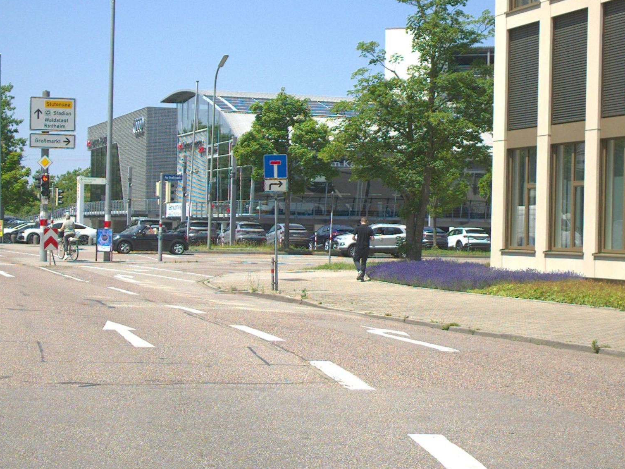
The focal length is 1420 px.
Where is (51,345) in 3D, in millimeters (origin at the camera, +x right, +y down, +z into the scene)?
(-3002, 1272, 16234)

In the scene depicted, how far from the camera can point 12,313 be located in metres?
21.4

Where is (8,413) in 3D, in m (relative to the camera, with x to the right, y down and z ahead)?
(-2.22, 1.30, 10.29)

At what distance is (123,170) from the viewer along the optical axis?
55052 millimetres

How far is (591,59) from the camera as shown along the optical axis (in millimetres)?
38513

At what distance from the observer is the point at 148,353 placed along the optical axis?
1564 centimetres

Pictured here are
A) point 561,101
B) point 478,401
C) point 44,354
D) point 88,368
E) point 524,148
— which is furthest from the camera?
point 524,148

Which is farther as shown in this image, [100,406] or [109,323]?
[109,323]

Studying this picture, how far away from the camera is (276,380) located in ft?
43.6

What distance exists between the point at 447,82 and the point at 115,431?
4540cm

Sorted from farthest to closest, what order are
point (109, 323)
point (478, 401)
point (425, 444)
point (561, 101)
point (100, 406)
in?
1. point (561, 101)
2. point (109, 323)
3. point (478, 401)
4. point (100, 406)
5. point (425, 444)

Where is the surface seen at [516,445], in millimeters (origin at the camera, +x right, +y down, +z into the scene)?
(1364, 1399, 9473)

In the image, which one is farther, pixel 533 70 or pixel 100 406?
pixel 533 70

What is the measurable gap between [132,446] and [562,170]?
31.8 metres

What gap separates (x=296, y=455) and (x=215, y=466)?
695mm

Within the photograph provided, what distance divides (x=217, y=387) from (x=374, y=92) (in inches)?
1769

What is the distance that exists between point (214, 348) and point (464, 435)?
708cm

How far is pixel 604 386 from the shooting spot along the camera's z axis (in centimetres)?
1386

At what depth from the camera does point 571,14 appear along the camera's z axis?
39.5m

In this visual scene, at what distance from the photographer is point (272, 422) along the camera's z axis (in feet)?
33.8

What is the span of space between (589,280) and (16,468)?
90.5 ft

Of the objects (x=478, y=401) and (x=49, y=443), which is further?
(x=478, y=401)

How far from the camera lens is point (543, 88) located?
134 feet
